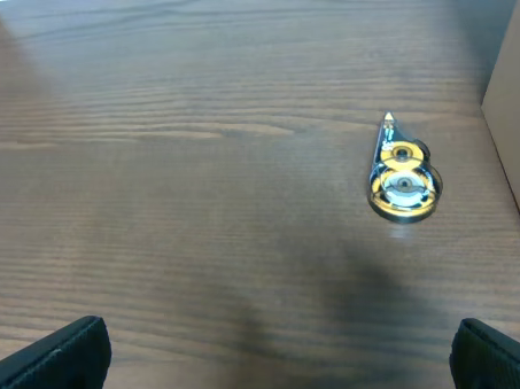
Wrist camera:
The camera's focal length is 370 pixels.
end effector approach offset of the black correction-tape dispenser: 15.7 cm
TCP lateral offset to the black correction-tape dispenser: Right by 8.5 cm
